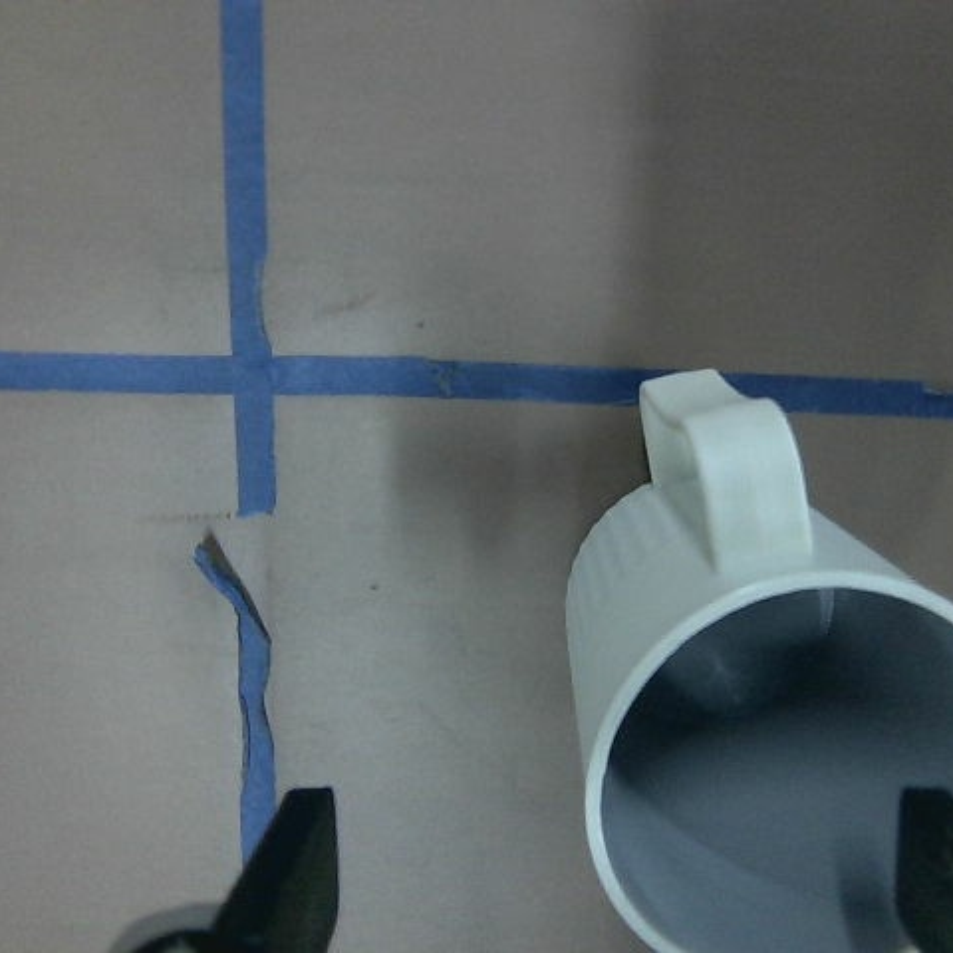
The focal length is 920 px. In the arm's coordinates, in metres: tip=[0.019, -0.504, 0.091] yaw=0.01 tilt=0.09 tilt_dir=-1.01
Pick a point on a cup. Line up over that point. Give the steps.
Cup: pixel (769, 680)
Where the gripper would land: (610, 808)
Offset right in the picture ≈ 0.055 m
Offset up in the picture ≈ -0.018 m, after correcting for the viewing angle (in raw pixels, the point is above the landing spot)
Picture right, in the arm's axes = (cos(yaw), sin(yaw)) = (cos(0.01), sin(0.01)) = (1.000, 0.010)
Picture up, in the arm's axes = (-sin(yaw), cos(yaw)) = (-0.010, 1.000)
Move = offset right × picture right + offset up × picture up = 0.055 × (1.000, 0.010) + (-0.018) × (-0.010, 1.000) = (0.055, -0.017) m
New position = tip + move = (0.019, -0.504) + (0.055, -0.017) = (0.074, -0.521) m
Length of the move = √(0.055² + (-0.017)²) = 0.058 m
Lined up already (within 0.02 m)? 0.058 ≥ 0.02, so no
